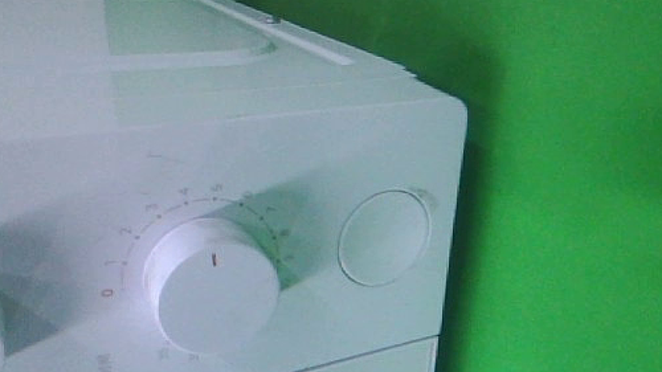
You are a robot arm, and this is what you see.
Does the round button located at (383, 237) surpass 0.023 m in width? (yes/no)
Yes.
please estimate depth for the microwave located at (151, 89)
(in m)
0.207 m.
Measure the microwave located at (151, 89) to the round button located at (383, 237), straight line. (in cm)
8.6 cm.
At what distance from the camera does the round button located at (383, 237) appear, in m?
0.214 m.
